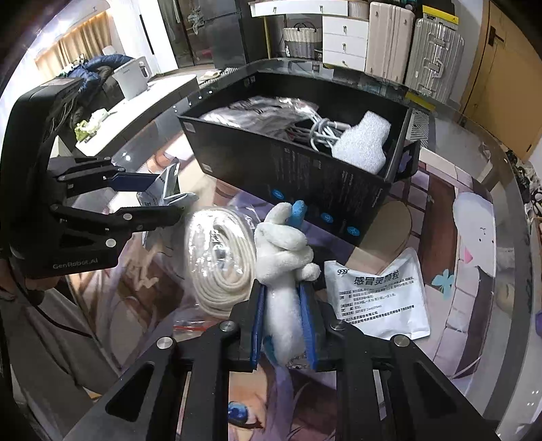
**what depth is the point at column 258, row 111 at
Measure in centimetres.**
15.6

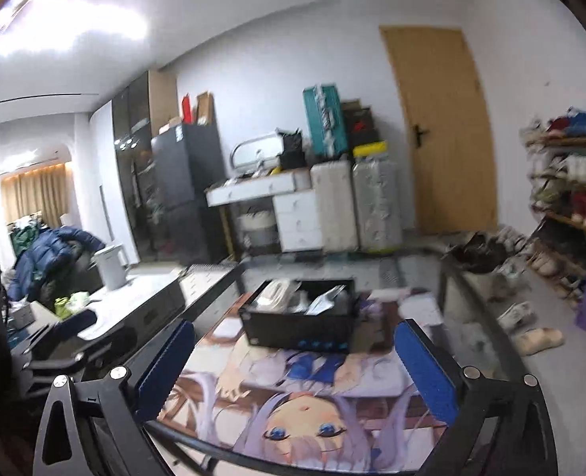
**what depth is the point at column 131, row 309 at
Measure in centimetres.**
78.8

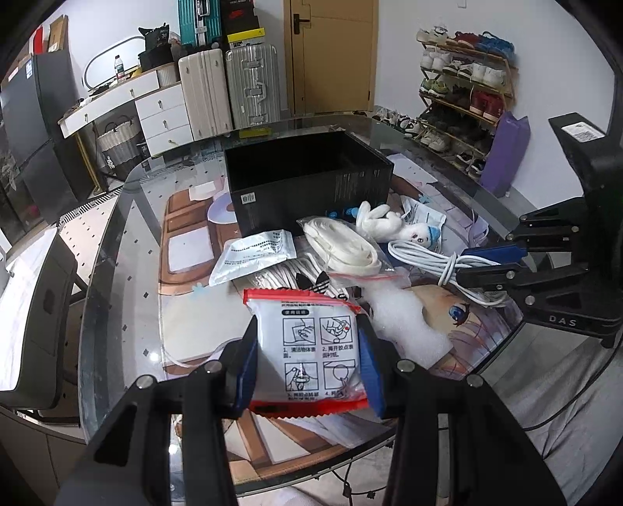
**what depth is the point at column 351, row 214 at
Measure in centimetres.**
26.6

